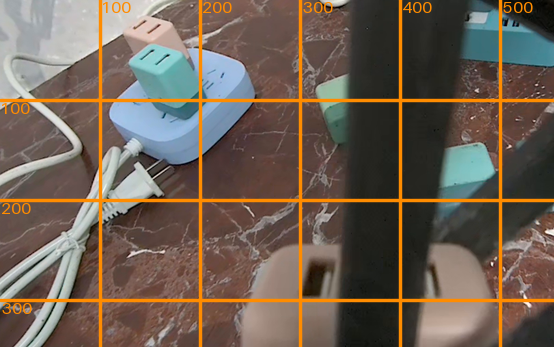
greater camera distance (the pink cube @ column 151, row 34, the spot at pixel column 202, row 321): pink cube @ column 151, row 34
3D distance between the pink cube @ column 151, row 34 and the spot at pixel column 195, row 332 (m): 0.22
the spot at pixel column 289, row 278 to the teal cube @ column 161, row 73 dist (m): 0.29
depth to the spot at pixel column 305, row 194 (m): 0.34
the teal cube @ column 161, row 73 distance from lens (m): 0.35
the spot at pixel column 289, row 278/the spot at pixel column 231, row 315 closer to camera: spot at pixel column 289, row 278
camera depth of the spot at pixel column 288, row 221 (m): 0.33
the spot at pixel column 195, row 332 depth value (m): 0.30
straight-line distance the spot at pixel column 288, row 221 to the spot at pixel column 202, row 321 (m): 0.08
